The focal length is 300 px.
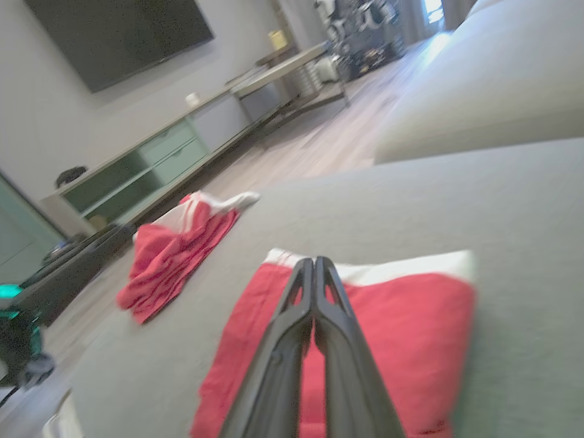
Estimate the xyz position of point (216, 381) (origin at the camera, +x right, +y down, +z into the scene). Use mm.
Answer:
(-49, 105, 189)

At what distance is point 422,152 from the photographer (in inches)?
21.64

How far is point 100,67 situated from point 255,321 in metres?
2.579

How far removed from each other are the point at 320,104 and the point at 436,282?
2.488 m

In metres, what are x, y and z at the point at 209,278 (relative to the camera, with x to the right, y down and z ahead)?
(-0.109, 0.080, 0.400)

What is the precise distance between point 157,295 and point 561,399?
41.5 centimetres

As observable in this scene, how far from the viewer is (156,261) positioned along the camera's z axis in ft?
1.316

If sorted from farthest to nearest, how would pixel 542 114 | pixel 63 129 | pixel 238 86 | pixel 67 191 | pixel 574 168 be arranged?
pixel 238 86 → pixel 63 129 → pixel 67 191 → pixel 542 114 → pixel 574 168

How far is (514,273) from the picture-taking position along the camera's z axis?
0.189m

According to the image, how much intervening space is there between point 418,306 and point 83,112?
259.1 cm

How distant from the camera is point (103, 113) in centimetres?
223.0

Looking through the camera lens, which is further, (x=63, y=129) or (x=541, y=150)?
(x=63, y=129)

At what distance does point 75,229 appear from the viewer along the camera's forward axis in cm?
195.0

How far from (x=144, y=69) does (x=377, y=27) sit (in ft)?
7.119

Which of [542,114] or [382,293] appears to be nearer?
[382,293]

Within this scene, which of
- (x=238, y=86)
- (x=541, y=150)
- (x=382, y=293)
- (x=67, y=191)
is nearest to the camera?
(x=382, y=293)

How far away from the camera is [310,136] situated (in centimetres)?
216.7

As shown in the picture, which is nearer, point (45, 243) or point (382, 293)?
point (382, 293)

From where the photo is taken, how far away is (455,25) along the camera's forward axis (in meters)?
2.972

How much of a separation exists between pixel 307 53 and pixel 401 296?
225.7 cm

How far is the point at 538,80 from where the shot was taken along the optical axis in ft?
1.507

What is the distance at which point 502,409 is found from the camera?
0.136 metres

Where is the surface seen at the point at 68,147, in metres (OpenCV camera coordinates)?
(-1.474, -0.469, 2.075)
